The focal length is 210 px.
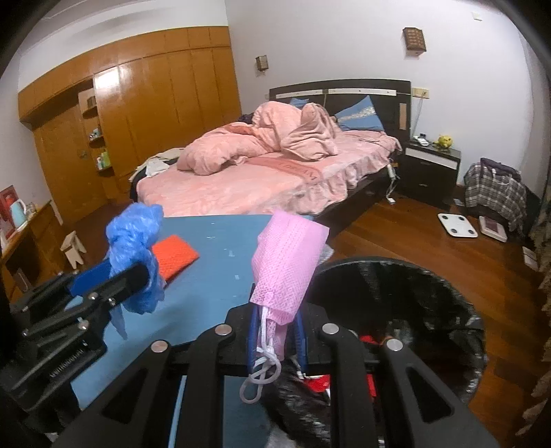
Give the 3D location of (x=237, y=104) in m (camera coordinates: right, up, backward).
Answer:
(-0.673, 2.299, -3.178)

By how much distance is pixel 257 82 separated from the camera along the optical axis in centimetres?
265.4

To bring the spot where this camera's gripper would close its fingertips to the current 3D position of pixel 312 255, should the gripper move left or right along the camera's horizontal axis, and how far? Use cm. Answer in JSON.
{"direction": "right", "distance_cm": 1.9}

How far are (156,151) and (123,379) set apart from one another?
3370 millimetres

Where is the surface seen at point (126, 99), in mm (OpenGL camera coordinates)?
(-2087, 1890, -1932)

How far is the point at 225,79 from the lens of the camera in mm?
2800

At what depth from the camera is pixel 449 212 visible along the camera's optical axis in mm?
1276

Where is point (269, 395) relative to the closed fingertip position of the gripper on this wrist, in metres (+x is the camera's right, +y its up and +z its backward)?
(-0.007, -0.132, -0.048)

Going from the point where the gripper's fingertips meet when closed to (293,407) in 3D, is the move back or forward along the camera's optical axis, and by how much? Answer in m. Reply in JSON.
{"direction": "forward", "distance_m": 0.031}

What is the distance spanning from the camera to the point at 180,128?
2731 millimetres

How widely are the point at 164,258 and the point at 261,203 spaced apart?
48.9 cm

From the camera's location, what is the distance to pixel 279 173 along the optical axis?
978 millimetres

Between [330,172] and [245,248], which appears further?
[330,172]

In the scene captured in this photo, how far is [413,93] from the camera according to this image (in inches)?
50.85

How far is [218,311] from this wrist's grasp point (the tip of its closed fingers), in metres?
0.24

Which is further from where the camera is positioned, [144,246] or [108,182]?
[108,182]

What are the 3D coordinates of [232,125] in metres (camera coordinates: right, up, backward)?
(-0.323, 0.818, -1.415)

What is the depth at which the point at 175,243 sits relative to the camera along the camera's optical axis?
1.444 feet

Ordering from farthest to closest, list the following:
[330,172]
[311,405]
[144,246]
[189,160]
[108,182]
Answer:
[108,182] → [189,160] → [330,172] → [311,405] → [144,246]

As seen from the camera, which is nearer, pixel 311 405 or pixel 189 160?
pixel 311 405

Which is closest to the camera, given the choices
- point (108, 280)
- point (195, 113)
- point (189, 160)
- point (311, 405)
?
point (108, 280)

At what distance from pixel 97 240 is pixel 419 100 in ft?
11.77

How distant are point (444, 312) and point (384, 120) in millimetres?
1966

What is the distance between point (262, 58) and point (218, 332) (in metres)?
3.35

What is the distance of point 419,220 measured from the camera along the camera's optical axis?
4.199 feet

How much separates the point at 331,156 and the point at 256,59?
2456 mm

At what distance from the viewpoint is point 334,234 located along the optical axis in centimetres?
123.2
